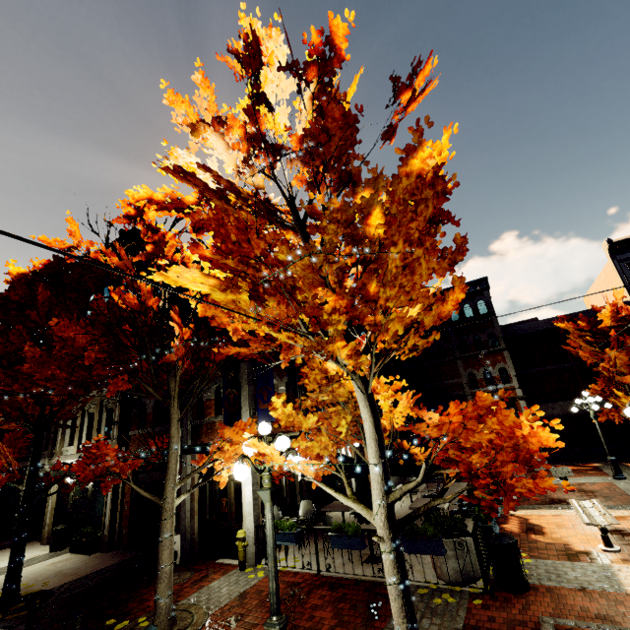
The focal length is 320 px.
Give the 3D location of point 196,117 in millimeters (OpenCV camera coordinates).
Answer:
(-2043, -3400, 5426)

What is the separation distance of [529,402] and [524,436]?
75.3ft

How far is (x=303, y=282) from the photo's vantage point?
385 cm

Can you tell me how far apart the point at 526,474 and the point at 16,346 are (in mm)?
22656

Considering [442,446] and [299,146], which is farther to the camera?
[299,146]

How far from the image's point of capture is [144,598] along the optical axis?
8.00 metres

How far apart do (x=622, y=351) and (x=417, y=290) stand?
17.0m

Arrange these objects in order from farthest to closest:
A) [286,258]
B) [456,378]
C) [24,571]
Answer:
1. [456,378]
2. [24,571]
3. [286,258]

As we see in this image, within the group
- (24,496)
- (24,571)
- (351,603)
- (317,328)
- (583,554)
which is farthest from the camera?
(24,571)

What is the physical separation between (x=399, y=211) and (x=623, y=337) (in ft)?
58.2

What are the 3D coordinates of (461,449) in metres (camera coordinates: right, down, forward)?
(1.69, 1.55, 3.63)

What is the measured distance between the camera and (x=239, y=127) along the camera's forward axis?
5.31m

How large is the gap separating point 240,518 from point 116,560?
17.0 ft

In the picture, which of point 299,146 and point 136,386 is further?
point 136,386

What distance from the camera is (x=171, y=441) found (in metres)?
7.85

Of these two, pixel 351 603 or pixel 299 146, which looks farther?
pixel 351 603

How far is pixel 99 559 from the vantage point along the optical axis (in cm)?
1139

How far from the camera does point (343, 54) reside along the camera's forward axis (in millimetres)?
4332

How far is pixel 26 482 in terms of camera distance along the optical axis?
937cm

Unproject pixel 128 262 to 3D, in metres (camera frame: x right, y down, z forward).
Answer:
(-4.30, -1.21, 7.26)

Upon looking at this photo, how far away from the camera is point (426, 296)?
4352 mm

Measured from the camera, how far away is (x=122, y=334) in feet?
24.5

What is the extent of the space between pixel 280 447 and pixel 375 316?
2853 millimetres
